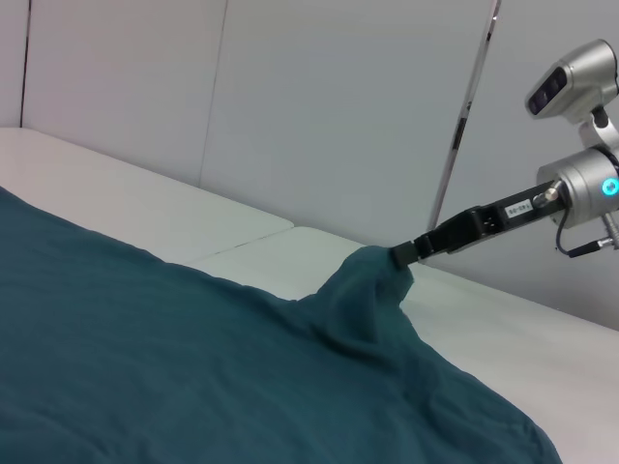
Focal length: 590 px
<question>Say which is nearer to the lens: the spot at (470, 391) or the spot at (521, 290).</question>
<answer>the spot at (470, 391)</answer>
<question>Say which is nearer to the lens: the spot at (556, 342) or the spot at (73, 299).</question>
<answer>the spot at (73, 299)</answer>
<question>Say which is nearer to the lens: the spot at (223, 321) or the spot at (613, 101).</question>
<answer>the spot at (223, 321)</answer>
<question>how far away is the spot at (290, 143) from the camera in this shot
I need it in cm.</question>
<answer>86 centimeters</answer>
